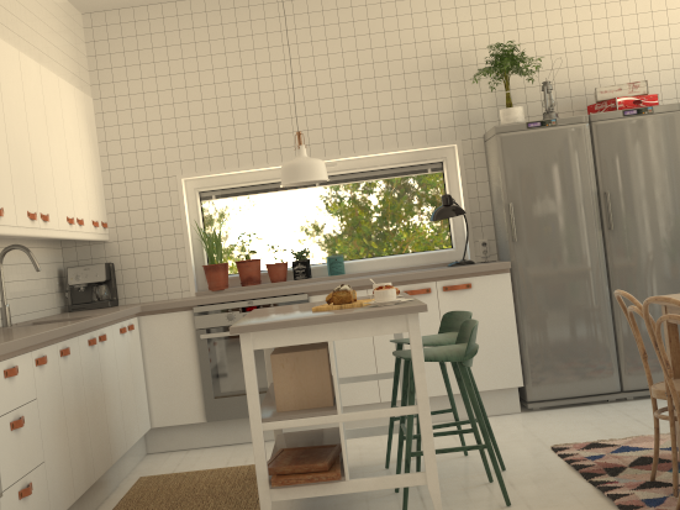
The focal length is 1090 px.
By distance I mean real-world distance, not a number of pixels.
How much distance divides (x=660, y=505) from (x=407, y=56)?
3.87 metres

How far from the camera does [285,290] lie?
6668 millimetres

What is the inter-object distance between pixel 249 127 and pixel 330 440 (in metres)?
2.66

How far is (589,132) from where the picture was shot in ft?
22.2

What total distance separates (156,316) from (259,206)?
1.18m

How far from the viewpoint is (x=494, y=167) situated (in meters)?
6.96

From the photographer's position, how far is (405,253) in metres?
7.43

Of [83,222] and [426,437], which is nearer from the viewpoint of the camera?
[426,437]

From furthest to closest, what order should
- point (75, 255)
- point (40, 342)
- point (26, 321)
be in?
point (75, 255) → point (26, 321) → point (40, 342)

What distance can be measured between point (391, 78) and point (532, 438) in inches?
103

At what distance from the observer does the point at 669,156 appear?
6.75 metres

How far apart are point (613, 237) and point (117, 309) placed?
9.89ft

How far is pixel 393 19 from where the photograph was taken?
726 cm

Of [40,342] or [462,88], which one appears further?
[462,88]

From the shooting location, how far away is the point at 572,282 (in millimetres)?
6749

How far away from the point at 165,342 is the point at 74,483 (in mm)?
2033

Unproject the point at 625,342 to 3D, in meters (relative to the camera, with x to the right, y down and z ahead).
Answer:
(1.72, 0.53, 6.76)

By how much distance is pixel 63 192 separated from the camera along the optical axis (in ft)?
20.0

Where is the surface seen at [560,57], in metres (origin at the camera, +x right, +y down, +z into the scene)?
(1.36, -1.22, 6.88)

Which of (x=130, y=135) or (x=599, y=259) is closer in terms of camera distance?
(x=599, y=259)

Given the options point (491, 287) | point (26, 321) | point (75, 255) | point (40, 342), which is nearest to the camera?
point (40, 342)

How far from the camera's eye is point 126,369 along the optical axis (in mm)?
6149

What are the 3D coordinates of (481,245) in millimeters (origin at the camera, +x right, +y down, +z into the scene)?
(926, -64, 7253)
